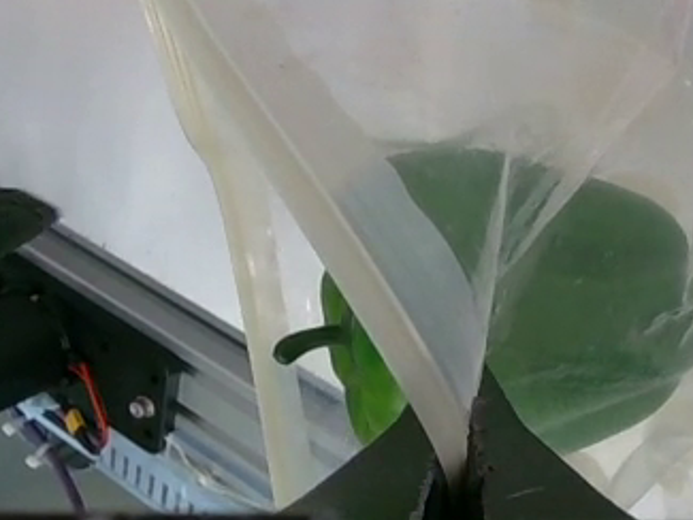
closer to camera (the surface at (589, 9) vs the surface at (182, 316)) - The surface at (589, 9).
the surface at (659, 158) observed depth - 11.6 in.
depth reading for the surface at (173, 489) - 21.1 in.
spatial distance the surface at (662, 145) to the surface at (659, 158) - 0.2 in.
depth reading for the surface at (160, 425) - 19.9 in.
the surface at (52, 77) depth (from camera) - 19.3 in.
distance from the surface at (173, 489) to the surface at (160, 425) - 2.2 in.
direct distance the surface at (182, 316)–the surface at (52, 77) - 5.9 in.
